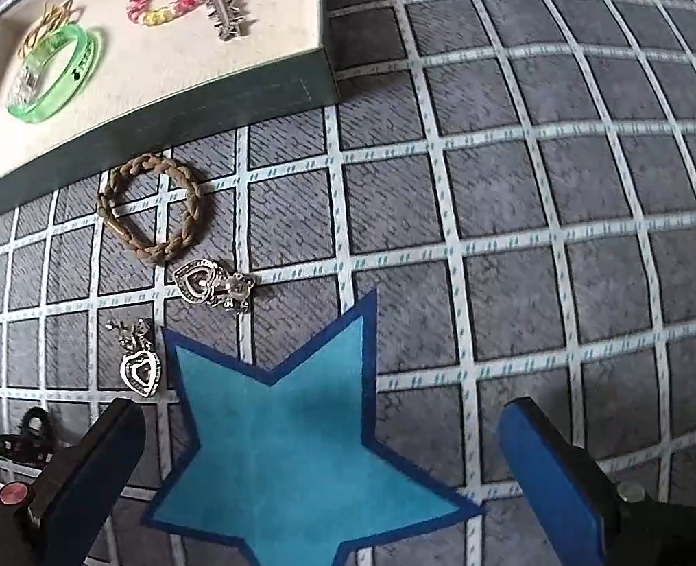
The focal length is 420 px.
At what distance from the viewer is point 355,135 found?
0.533 ft

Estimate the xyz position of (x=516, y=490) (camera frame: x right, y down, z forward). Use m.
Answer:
(0.060, 0.072, 0.127)

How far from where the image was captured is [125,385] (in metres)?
0.160

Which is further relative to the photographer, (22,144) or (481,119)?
(22,144)

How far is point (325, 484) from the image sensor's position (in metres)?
0.139

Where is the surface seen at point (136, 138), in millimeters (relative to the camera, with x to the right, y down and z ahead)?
(-94, -65, 164)

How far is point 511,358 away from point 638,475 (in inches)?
2.86

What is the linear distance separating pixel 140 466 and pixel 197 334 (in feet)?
0.212

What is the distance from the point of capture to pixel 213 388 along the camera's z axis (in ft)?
0.500

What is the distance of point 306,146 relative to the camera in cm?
16.5

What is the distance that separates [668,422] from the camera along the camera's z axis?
0.119 meters

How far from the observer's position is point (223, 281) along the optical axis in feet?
0.514

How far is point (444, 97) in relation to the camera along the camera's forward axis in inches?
6.29

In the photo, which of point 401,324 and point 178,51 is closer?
point 401,324

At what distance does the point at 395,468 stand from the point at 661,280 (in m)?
0.123

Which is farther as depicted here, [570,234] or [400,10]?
[400,10]

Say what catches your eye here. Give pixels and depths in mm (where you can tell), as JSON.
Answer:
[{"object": "shallow tray", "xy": [160, 68], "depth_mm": 188}, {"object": "black clip", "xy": [23, 435], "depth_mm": 145}, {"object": "green bangle", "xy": [57, 78]}, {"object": "blue star", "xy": [291, 452], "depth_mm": 143}, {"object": "metal clip", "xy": [225, 9], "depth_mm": 184}, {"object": "braided brown bracelet", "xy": [149, 208]}]

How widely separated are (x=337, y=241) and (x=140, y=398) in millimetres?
105
